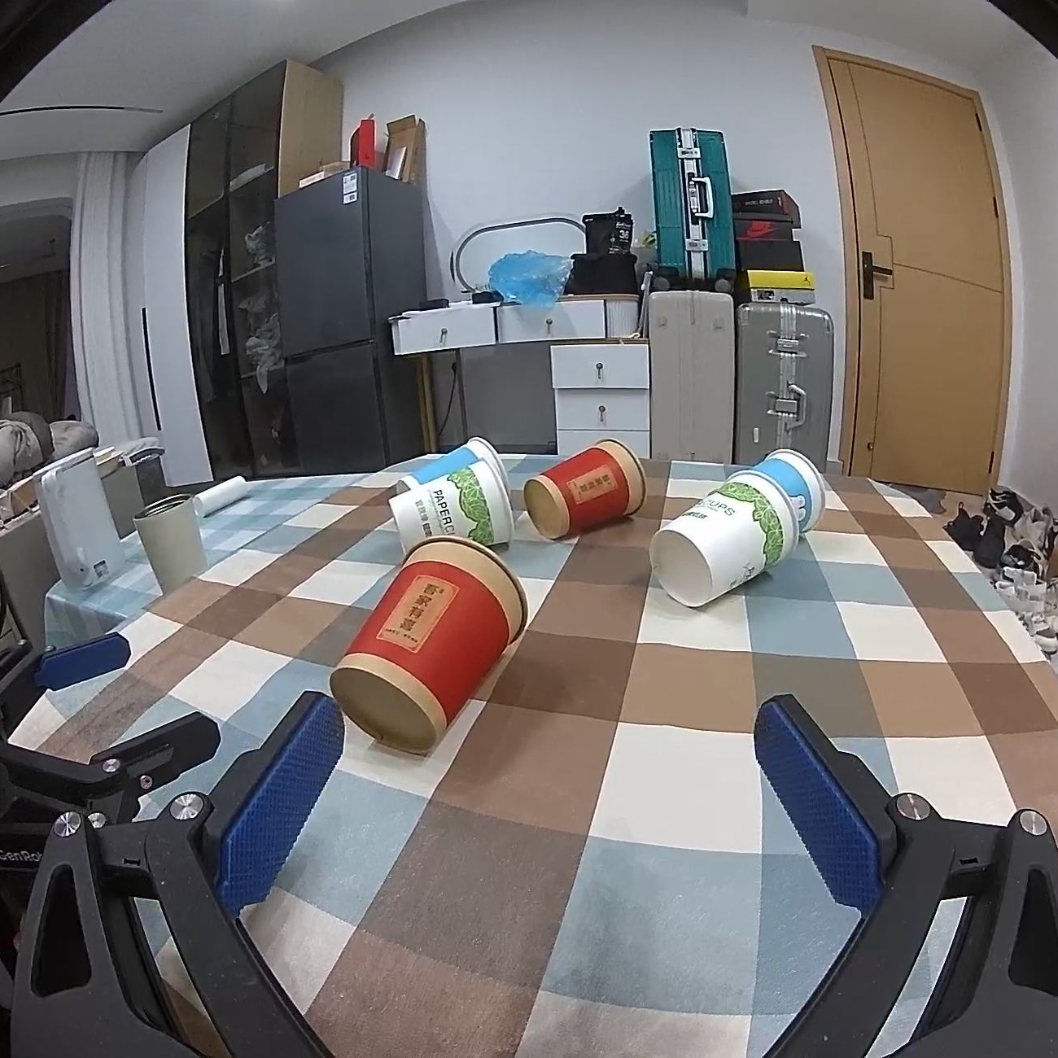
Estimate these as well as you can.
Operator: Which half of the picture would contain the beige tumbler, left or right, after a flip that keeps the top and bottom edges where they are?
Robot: Right.
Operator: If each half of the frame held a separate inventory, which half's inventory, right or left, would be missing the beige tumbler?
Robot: Right.
